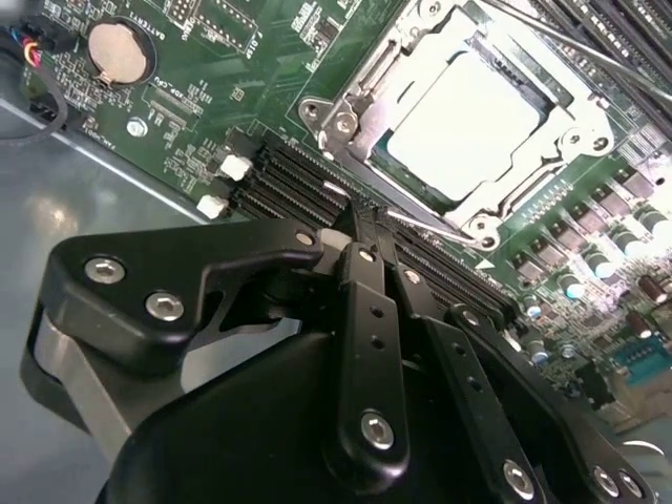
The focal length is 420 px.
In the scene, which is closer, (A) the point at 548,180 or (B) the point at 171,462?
(B) the point at 171,462

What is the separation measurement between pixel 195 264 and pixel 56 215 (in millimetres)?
99

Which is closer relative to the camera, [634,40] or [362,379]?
[362,379]

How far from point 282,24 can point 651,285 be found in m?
0.19

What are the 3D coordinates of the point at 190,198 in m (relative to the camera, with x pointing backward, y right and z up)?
(-0.180, -0.062, 0.022)

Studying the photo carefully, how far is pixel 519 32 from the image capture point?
13.5 cm

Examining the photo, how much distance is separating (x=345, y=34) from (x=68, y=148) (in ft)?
0.37

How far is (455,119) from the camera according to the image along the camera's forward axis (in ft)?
0.48

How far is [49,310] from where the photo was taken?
0.223 feet

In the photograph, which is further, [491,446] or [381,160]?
[381,160]

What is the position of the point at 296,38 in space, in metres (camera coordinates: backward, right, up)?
(-0.142, -0.013, 0.073)

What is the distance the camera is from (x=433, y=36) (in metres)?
0.13

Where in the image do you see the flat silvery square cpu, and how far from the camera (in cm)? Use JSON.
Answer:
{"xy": [462, 120], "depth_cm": 14.6}

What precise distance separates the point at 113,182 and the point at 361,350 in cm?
13.3

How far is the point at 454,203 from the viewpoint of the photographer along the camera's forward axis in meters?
0.17

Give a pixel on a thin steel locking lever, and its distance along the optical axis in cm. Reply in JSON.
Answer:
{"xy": [419, 223], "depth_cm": 17.8}

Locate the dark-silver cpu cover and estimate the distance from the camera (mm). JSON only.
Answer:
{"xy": [383, 79], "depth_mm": 142}

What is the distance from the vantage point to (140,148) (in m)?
0.17

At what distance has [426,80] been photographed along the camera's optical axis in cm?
14.1

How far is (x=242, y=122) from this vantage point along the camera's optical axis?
160 mm
